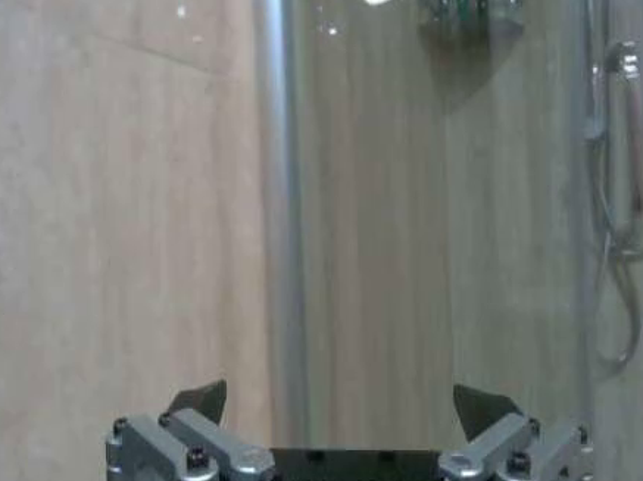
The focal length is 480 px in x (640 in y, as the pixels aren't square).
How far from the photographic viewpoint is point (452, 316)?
4.622ft

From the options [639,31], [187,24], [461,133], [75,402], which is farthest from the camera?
[461,133]

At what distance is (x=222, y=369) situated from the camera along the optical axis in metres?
0.650

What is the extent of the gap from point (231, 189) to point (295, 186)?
102 mm

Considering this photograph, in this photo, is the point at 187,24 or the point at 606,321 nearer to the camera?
the point at 187,24

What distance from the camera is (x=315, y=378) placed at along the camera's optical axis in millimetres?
733

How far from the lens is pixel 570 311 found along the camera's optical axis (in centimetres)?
126.2

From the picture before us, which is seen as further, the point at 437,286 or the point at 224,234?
the point at 437,286

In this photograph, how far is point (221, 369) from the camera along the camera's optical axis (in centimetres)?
64.8

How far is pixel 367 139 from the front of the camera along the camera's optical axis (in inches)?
25.82

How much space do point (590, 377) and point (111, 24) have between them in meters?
1.247

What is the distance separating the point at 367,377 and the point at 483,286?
815 mm

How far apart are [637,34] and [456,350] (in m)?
0.759

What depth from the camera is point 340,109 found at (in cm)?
66.1

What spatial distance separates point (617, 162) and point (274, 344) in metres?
0.970

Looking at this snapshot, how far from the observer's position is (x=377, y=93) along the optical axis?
0.659m

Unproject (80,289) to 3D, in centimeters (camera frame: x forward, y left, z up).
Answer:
(49.2, 24.7, -3.7)

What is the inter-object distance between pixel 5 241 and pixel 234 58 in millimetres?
364

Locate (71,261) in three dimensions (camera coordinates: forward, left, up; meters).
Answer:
(0.486, 0.253, -0.015)

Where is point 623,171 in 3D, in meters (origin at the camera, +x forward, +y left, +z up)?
(1.196, -0.746, 0.129)

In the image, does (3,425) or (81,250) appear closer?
(3,425)

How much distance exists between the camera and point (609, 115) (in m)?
1.207

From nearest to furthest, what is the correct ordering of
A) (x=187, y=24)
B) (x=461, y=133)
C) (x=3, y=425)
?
(x=3, y=425) < (x=187, y=24) < (x=461, y=133)
